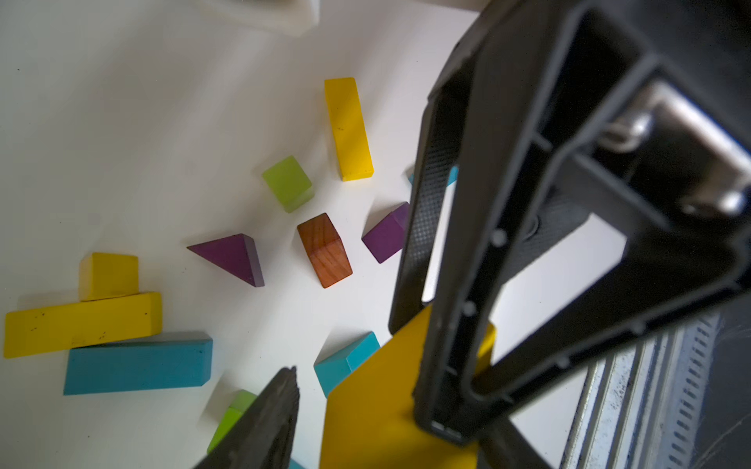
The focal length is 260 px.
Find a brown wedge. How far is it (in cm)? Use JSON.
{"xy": [324, 249], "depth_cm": 21.1}
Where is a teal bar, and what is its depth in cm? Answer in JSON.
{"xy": [138, 364], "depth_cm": 19.3}
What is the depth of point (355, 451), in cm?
7.0
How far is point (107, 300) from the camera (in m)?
0.195
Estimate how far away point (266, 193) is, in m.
0.235
